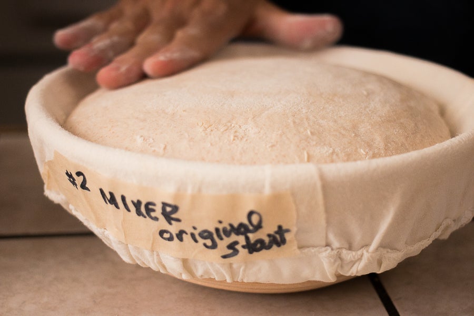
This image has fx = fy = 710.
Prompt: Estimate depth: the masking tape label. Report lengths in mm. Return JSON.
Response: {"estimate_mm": 323}

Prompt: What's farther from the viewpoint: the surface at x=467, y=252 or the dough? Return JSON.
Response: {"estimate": "surface at x=467, y=252"}

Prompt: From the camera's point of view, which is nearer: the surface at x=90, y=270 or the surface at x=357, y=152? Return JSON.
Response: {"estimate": "surface at x=357, y=152"}

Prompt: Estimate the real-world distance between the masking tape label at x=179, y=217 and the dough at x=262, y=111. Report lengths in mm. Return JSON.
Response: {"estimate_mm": 77}

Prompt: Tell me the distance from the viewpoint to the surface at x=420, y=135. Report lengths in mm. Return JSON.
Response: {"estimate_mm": 371}

